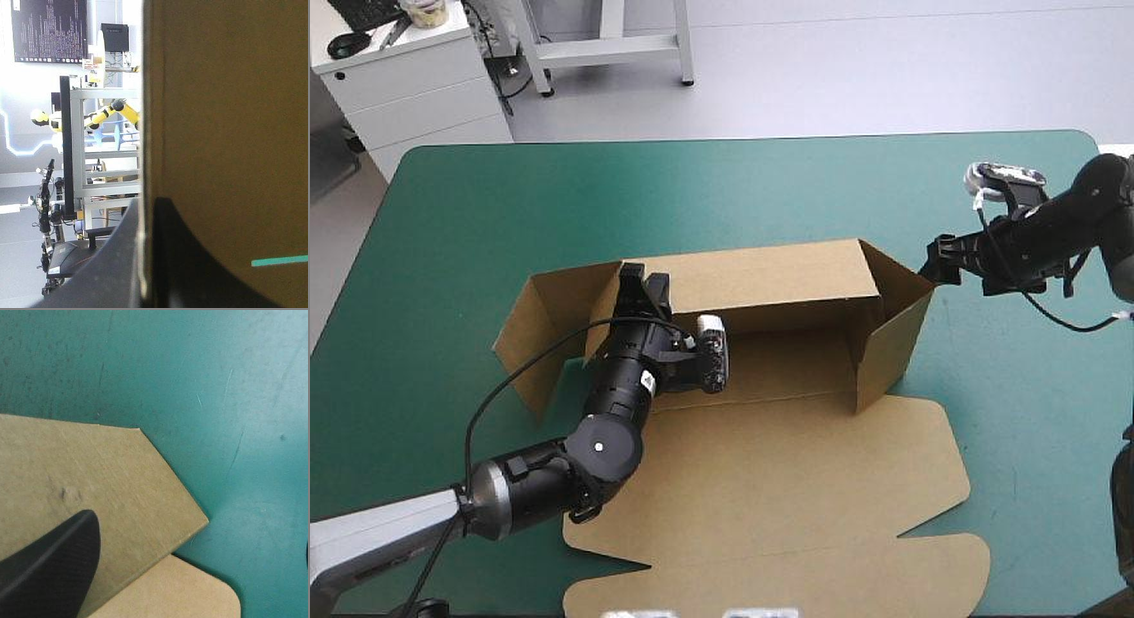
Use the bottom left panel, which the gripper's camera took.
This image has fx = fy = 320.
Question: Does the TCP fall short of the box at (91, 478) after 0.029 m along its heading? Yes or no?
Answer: Yes

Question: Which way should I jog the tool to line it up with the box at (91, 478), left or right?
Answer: Left

